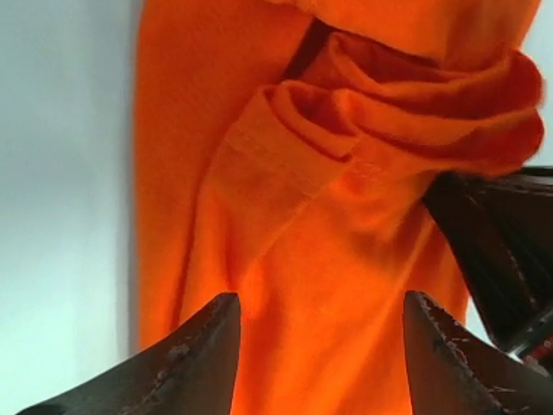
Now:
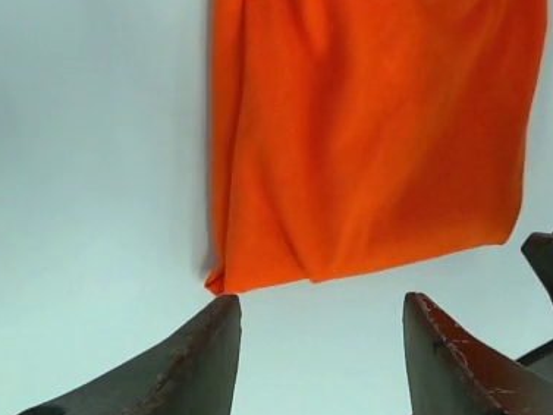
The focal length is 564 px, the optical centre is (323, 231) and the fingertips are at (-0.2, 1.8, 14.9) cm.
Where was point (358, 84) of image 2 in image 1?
[295, 341]
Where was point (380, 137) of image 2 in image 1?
[319, 371]
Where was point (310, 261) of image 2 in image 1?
out of view
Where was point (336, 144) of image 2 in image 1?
[275, 392]
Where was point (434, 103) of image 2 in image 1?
[373, 325]
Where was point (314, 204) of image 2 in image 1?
out of view
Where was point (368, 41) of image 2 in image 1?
[305, 300]
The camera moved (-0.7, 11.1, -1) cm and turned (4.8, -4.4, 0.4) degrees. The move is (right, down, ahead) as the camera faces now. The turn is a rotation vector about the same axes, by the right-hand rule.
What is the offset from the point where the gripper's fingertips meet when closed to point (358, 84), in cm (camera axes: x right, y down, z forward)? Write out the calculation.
In image 1: (295, 341)
Lens distortion: small
With the camera's turn undone = (295, 341) rotated by (-4.8, 4.4, -0.4) degrees = (339, 391)
Shift in y = 391 − 84 = 307 px
Pixels from centre = 391 − 231 = 160 px
Depth = (focal length × move down − pixels from centre × move ahead) ÷ shift = (564 × 11.1 − 160 × (-1)) ÷ 307 = (6260.4 − (-160)) ÷ 307 = 6420.4 ÷ 307 = 20.9 cm
Right of the camera = (x − centre x) × depth ÷ focal length = (358 − 323) × 20.9 ÷ 564 = 1.3 cm
Down from the camera = (y − centre y) × depth ÷ focal length = (84 − 231) × 20.9 ÷ 564 = -5.4 cm
Offset = (right, down, depth) − fingertips = (1.3, -5.4, 20.9) − (-0.2, 1.8, 14.9) = (1.5, -7.2, 6.0) cm
If I closed now, would that point be between the fingertips? no
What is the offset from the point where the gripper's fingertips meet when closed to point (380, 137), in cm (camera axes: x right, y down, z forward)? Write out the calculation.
In image 1: (319, 371)
Lens distortion: small
With the camera's turn undone = (319, 371) rotated by (-4.8, 4.4, -0.4) degrees = (364, 423)
Shift in y = 423 − 137 = 286 px
Pixels from centre = 423 − 231 = 192 px
Depth = (focal length × move down − pixels from centre × move ahead) ÷ shift = (564 × 11.1 − 192 × (-1)) ÷ 286 = (6260.4 − (-192)) ÷ 286 = 6452.4 ÷ 286 = 22.6 cm
Right of the camera = (x − centre x) × depth ÷ focal length = (380 − 323) × 22.6 ÷ 564 = 2.3 cm
Down from the camera = (y − centre y) × depth ÷ focal length = (137 − 231) × 22.6 ÷ 564 = -3.8 cm
Offset = (right, down, depth) − fingertips = (2.3, -3.8, 22.6) − (-0.2, 1.8, 14.9) = (2.5, -5.6, 7.7) cm
If I closed now, would that point be between the fingertips? no
